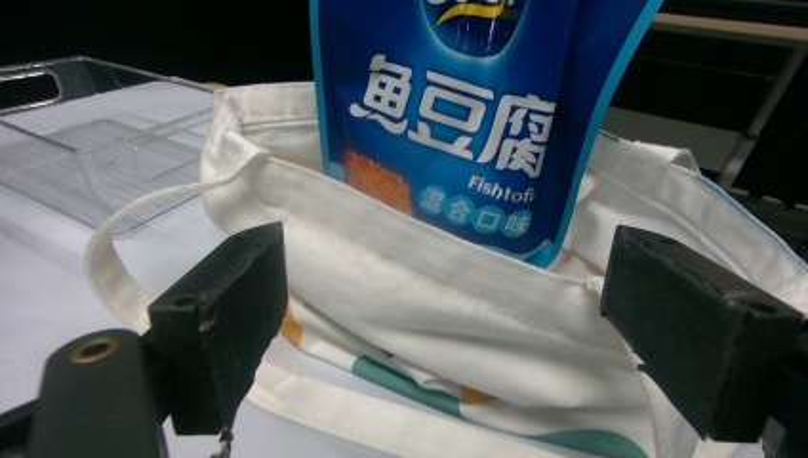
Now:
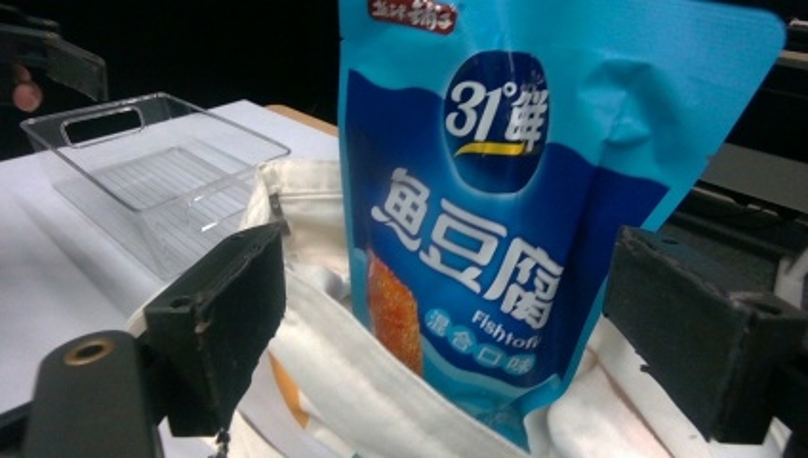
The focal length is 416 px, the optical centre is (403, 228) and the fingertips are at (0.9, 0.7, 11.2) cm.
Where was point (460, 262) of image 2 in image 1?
[450, 133]
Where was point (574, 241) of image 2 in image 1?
[564, 76]
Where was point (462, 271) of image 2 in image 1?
[452, 143]
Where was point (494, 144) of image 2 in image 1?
[476, 5]
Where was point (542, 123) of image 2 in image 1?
out of view
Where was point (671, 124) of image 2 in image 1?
out of view
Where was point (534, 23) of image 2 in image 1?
out of view
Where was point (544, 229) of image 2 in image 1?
[532, 77]
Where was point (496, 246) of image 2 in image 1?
[484, 110]
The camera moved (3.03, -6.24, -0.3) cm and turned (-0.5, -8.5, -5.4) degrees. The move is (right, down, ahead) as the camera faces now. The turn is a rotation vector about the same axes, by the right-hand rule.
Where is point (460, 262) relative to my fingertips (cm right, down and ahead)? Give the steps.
In image 1: (450, 133)
Lens distortion: small
Without the rotation = (450, 133) rotated by (0.5, 8.5, 5.4) degrees = (523, 134)
Shift in y = 134 - 262 = -128 px
Pixels from centre = 134 - 228 = -94 px
Depth = (focal length × move down - pixels from centre × move ahead) / shift = (416 × (-6.24) - (-94) × (-0.3)) / (-128) = (-2595.84 - 28.2) / (-128) = -2624.04 / (-128) = 20.5 cm
Right of the camera = (x - centre x) × depth / focal length = (460 - 403) × 20.5 / 416 = 2.8 cm
Down from the camera = (y - centre y) × depth / focal length = (262 - 228) × 20.5 / 416 = 1.7 cm
From the fingertips = (right, down, depth) - fingertips = (2.8, 1.7, 20.5) - (0.9, 0.7, 11.2) = (1.9, 1.0, 9.3) cm
Between the fingers? no
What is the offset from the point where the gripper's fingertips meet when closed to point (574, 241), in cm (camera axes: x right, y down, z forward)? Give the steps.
In image 1: (564, 76)
Lens distortion: small
Without the rotation = (564, 76) rotated by (0.5, 8.5, 5.4) degrees = (656, 80)
Shift in y = 80 - 241 = -161 px
Pixels from centre = 80 - 228 = -148 px
Depth = (focal length × move down - pixels from centre × move ahead) / shift = (416 × (-6.24) - (-148) × (-0.3)) / (-161) = (-2595.84 - 44.4) / (-161) = -2640.24 / (-161) = 16.4 cm
Right of the camera = (x - centre x) × depth / focal length = (574 - 403) × 16.4 / 416 = 6.7 cm
Down from the camera = (y - centre y) × depth / focal length = (241 - 228) × 16.4 / 416 = 0.5 cm
From the fingertips = (right, down, depth) - fingertips = (6.7, 0.5, 16.4) - (0.9, 0.7, 11.2) = (5.8, -0.2, 5.2) cm
Between the fingers? no
